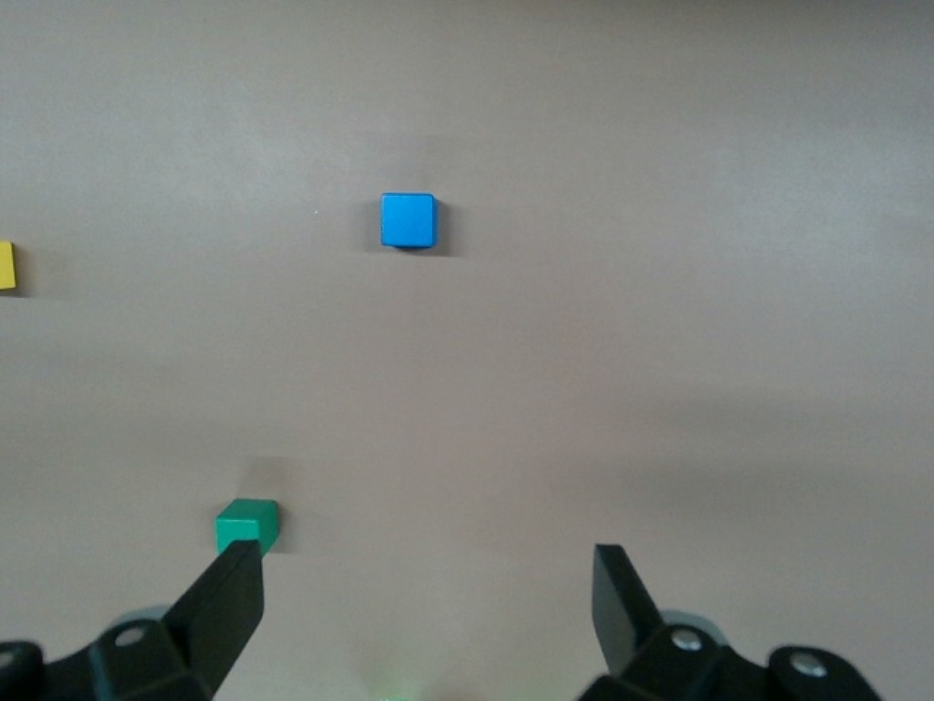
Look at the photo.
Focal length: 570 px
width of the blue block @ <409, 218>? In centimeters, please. approximately 5.5 centimeters
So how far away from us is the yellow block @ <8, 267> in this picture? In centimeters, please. approximately 60.2 centimeters
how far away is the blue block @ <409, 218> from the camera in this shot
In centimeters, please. approximately 53.4 centimeters
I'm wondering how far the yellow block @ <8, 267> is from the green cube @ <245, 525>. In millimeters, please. approximately 377 millimeters
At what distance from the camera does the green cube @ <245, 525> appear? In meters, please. approximately 0.605 meters
